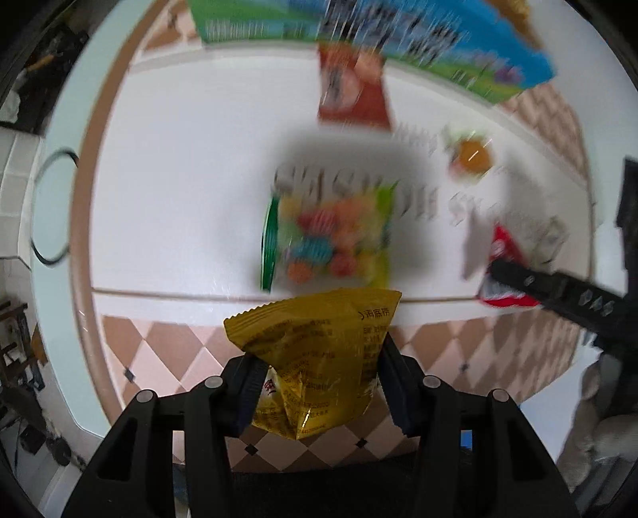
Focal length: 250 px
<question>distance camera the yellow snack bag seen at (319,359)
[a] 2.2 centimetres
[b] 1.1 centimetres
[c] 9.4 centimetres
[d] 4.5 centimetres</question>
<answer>c</answer>
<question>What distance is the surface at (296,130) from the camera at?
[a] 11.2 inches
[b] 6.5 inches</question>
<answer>b</answer>
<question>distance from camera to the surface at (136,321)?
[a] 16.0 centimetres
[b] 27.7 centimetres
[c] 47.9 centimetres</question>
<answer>a</answer>
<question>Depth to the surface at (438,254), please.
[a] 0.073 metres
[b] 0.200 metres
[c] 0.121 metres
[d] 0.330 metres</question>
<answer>b</answer>
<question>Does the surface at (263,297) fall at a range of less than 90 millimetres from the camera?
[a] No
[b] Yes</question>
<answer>a</answer>
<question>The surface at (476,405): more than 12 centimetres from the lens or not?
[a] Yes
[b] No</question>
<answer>b</answer>
